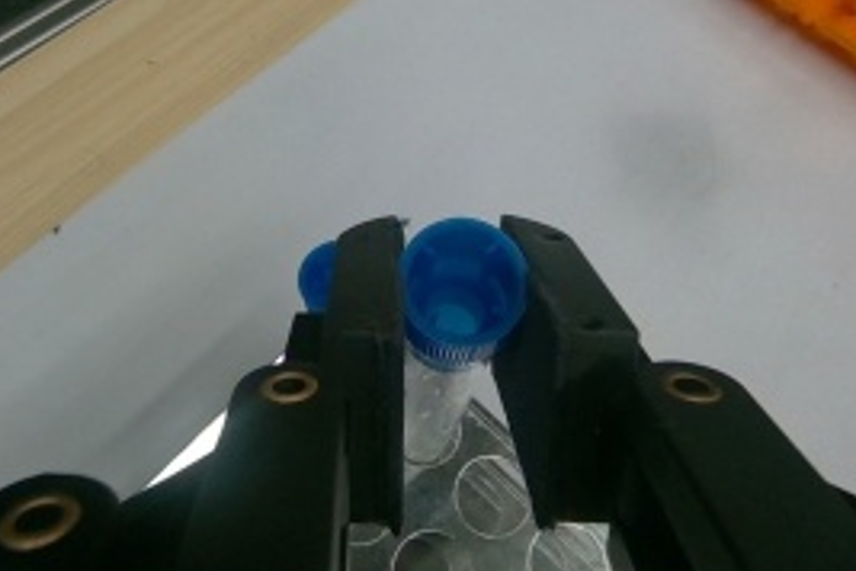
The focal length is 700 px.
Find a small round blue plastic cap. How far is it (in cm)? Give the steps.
Location: (463, 264)
Opposite edges: (463, 219), (463, 367)
Apparent span = 367 - 219 = 148 px
Real span ~ 2.0 cm
Depth = focal length * real span / apparent span = 700 * 2.0 / 148 = 9.5 cm
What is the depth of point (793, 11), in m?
0.337
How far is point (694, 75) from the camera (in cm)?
33.1
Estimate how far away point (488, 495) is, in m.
0.171
